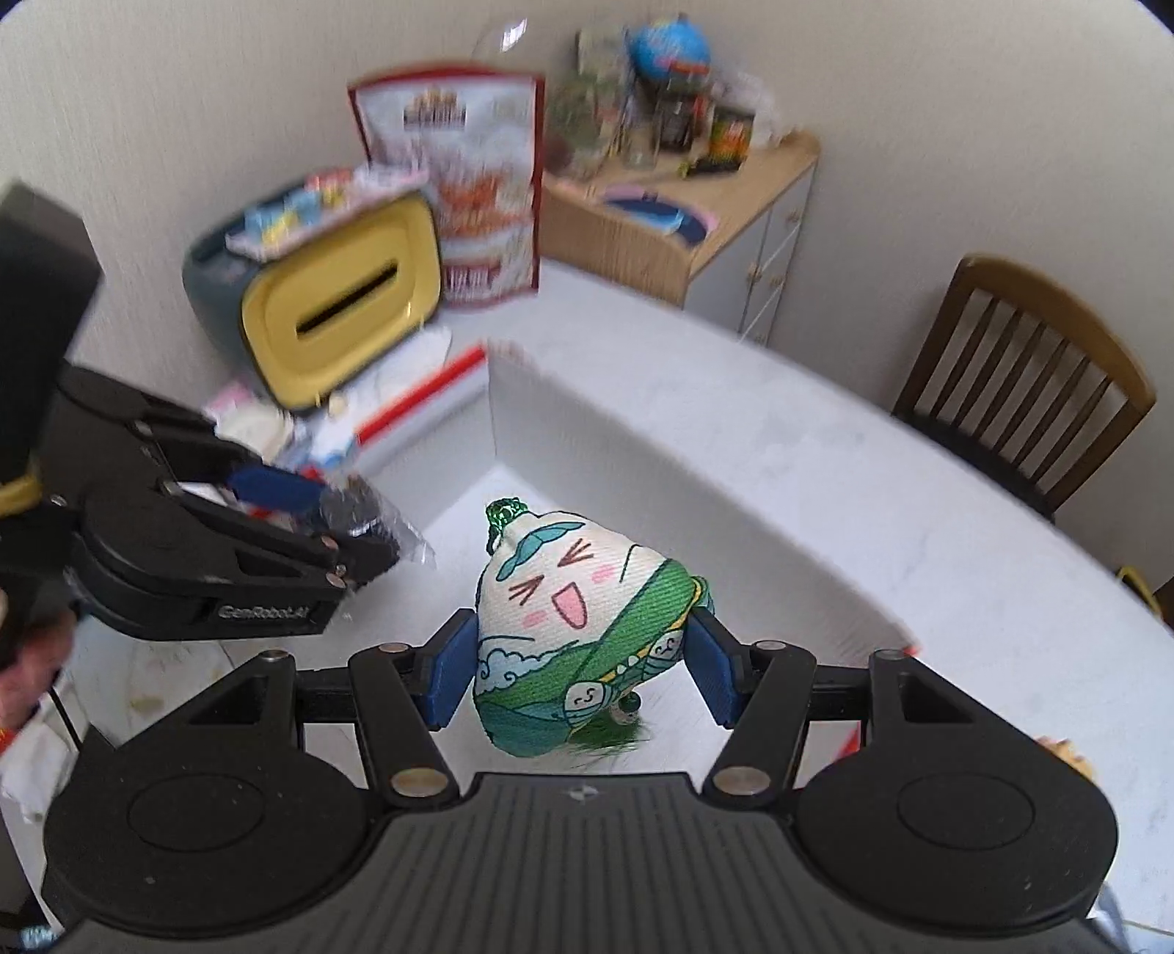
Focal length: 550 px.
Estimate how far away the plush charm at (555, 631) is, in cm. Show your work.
Physical size ≈ 4.6 cm
Endpoints: (479, 623), (682, 645)
Size in the image = √((682 - 479)² + (645 - 623)²) = 204 px
Depth = focal length × physical size / size in the image = 550 × 4.6 / 204 = 12.4 cm
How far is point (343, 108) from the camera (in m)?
0.394
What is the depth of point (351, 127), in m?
0.412
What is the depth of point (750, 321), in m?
0.824
